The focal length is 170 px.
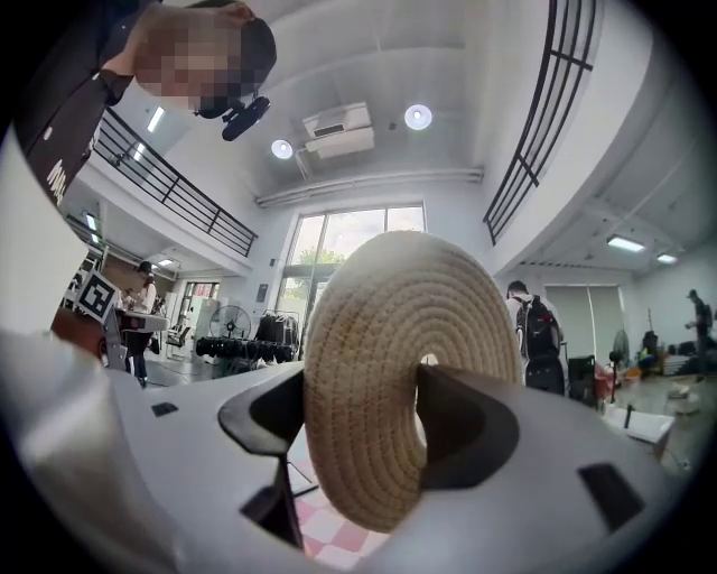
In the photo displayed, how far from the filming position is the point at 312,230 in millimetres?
4459

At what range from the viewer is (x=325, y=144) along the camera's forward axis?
3.141 m

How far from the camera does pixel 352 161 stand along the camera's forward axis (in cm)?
416.8

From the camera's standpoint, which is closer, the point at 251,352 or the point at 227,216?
the point at 251,352

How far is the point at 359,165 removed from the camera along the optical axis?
13.892 ft

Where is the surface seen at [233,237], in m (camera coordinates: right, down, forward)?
(-3.518, -1.233, 3.766)

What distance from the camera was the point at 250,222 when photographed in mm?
4246

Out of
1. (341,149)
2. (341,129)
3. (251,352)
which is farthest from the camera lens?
(341,149)

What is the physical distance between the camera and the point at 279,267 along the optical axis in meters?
3.952

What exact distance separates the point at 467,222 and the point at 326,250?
3.310m

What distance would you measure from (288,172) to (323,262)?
3.364m

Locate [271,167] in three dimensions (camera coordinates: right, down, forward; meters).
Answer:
(-2.941, -3.638, 4.303)

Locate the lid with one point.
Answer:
(387, 336)

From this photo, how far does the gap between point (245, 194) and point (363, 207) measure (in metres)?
3.472

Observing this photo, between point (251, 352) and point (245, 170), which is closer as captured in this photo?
point (251, 352)

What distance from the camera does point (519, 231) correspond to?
1784 mm

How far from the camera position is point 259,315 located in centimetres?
355.0

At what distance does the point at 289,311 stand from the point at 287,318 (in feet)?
2.005
